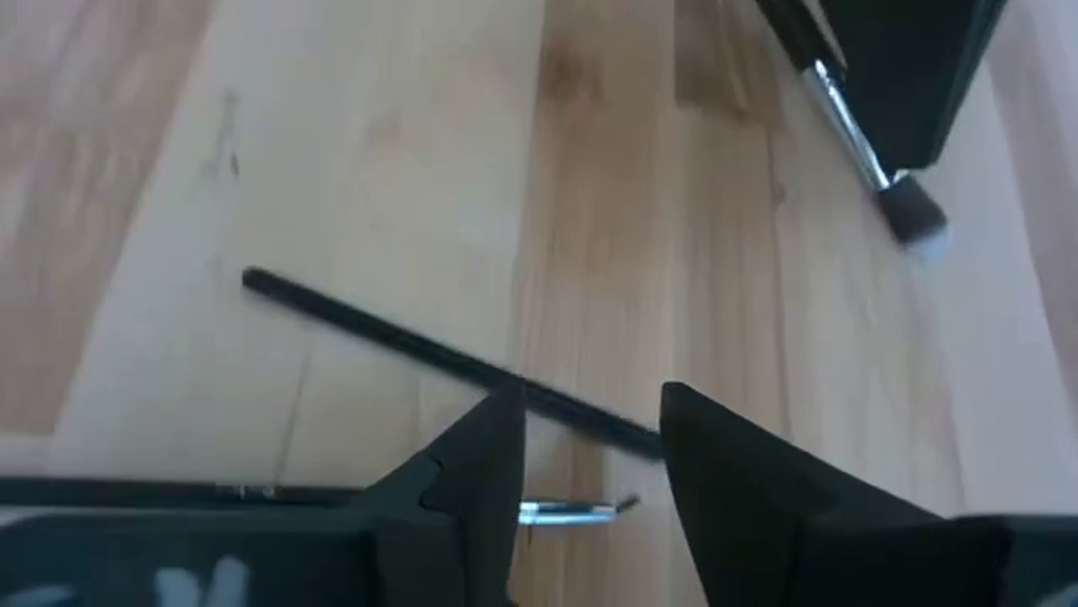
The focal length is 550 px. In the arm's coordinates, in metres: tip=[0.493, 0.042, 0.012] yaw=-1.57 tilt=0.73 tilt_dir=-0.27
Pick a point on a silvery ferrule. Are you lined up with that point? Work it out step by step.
Silvery ferrule: at (563, 513)
Spot straight below the gripper: (565, 412)
Gap right in the image ≈ 0.000 m
Gap up in the image ≈ -0.022 m
Image right, in the arm's axes = (cos(yaw), sin(yaw)) = (cos(-1.57), sin(-1.57)) = (0.001, -1.000)
Image up, in the arm's axes = (-sin(yaw), cos(yaw)) = (1.000, 0.001)
Move = gap right · image right + gap up · image up = 0.000 · (0.001, -1.000) + (-0.022) · (1.000, 0.001) = (-0.022, 0.000) m
Goal = tip + move = (0.493, 0.042) + (-0.022, 0.000) = (0.471, 0.042) m
Distance to move = √((-0.022)² + 0.000²) = 0.022 m
Lined up (within 0.02 m)? 0.022 ≥ 0.02, so no
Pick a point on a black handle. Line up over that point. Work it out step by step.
Black handle: at (405, 346)
Spot straight below the gripper: (565, 412)
Gap right in the image ≈ -0.037 m
Gap up in the image ≈ 0.013 m
Image right, in the arm's axes = (cos(yaw), sin(yaw)) = (cos(-1.57), sin(-1.57)) = (0.001, -1.000)
Image up, in the arm's axes = (-sin(yaw), cos(yaw)) = (1.000, 0.001)
Move = gap right · image right + gap up · image up = -0.037 · (0.001, -1.000) + 0.013 · (1.000, 0.001) = (0.013, 0.037) m
Goal = tip + move = (0.493, 0.042) + (0.013, 0.037) = (0.506, 0.079) m
Distance to move = √(0.013² + 0.037²) = 0.039 m
Lined up already (within 0.02 m)? 0.039 ≥ 0.02, so no
